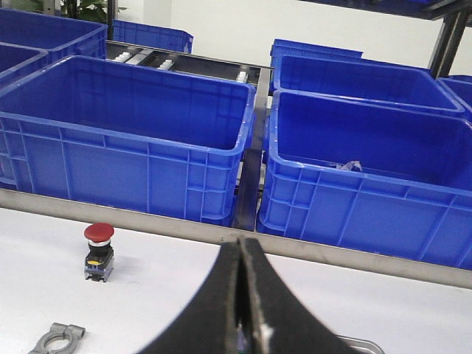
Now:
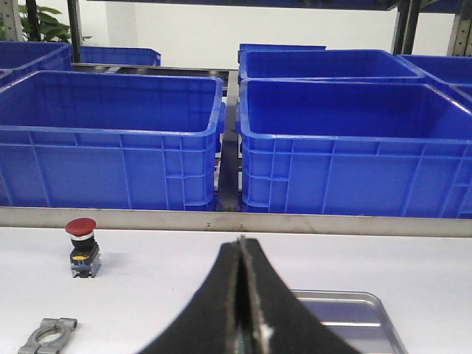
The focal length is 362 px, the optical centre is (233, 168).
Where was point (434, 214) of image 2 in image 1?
[452, 263]
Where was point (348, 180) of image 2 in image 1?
[370, 217]
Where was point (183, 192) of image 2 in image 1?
[202, 205]
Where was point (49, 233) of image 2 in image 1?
[66, 225]
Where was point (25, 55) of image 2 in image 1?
[62, 33]
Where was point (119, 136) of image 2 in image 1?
[148, 144]
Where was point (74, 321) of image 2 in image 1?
[82, 329]
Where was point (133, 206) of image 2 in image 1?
[151, 210]
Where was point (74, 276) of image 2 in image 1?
[86, 277]
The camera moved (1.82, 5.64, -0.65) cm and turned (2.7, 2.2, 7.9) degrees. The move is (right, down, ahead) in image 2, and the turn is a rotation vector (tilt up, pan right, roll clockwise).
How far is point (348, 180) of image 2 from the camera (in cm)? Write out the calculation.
In image 1: (370, 217)
Lens distortion: small
Without the rotation = (370, 217) rotated by (-2.7, -2.2, -7.9) degrees = (362, 215)
Shift in y = 215 - 180 = 35 px
Pixels from centre = 215 - 168 = 47 px
Depth = (focal length * move down - pixels from centre * move ahead) / shift = (362 * 5.64 - 47 * (-0.65)) / 35 = (2041.68 - (-30.55)) / 35 = 2072.23 / 35 = 59.2 cm
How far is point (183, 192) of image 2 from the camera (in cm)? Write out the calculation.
In image 1: (202, 205)
Lens distortion: small
Without the rotation = (202, 205) rotated by (-2.7, -2.2, -7.9) degrees = (194, 227)
Shift in y = 227 - 192 = 35 px
Pixels from centre = 227 - 168 = 59 px
Depth = (focal length * move down - pixels from centre * move ahead) / shift = (362 * 5.64 - 59 * (-0.65)) / 35 = (2041.68 - (-38.35)) / 35 = 2080.03 / 35 = 59.4 cm
